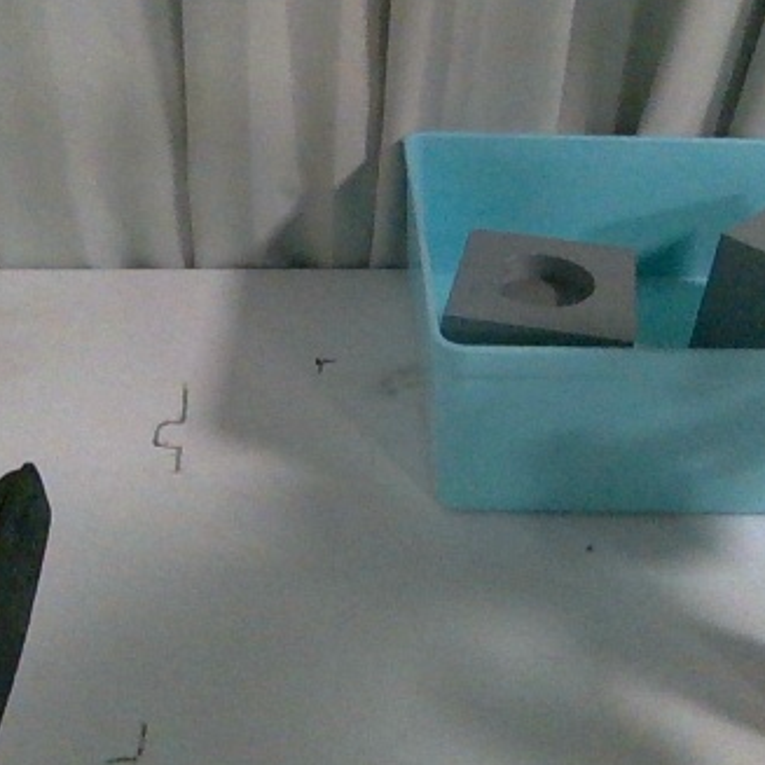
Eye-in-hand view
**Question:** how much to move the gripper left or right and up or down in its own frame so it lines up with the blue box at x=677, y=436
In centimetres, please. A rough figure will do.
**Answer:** Right 15 centimetres; down 20 centimetres

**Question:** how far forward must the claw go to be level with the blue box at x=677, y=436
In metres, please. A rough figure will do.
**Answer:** 0.25 metres

